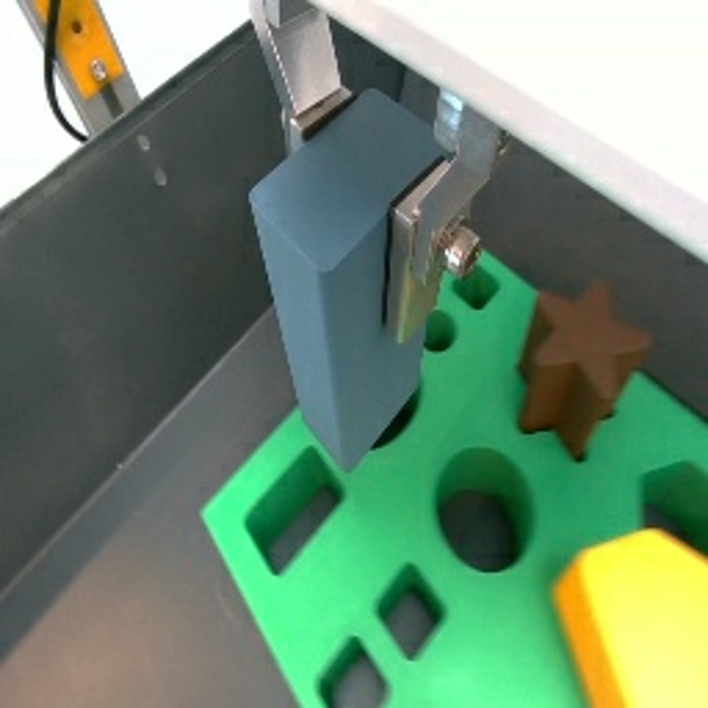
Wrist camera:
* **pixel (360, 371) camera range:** 15 cm
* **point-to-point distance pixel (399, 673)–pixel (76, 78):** 34 cm
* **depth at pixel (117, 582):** 29 cm
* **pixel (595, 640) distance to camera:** 16 cm
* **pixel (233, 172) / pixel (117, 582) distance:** 23 cm
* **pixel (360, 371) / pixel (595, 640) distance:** 12 cm
